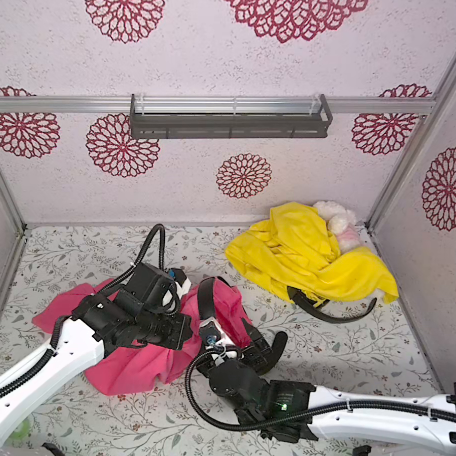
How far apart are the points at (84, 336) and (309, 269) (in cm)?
68.4
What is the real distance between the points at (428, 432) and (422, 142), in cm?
85.1
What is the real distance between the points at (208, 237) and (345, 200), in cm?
46.1
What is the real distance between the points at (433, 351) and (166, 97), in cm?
95.9
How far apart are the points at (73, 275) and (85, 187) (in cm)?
27.8
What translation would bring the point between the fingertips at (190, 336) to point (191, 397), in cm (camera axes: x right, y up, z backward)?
-0.2, -7.4, 13.6
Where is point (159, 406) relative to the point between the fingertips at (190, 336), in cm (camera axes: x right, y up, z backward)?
-6.9, -18.2, -10.2
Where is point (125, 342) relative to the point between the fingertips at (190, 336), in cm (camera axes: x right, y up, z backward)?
-10.4, 3.4, 20.4
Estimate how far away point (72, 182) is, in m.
1.14
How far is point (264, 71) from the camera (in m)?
0.90
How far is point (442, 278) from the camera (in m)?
0.97
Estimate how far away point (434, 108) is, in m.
0.94
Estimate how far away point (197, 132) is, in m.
0.90
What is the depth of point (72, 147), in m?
1.05
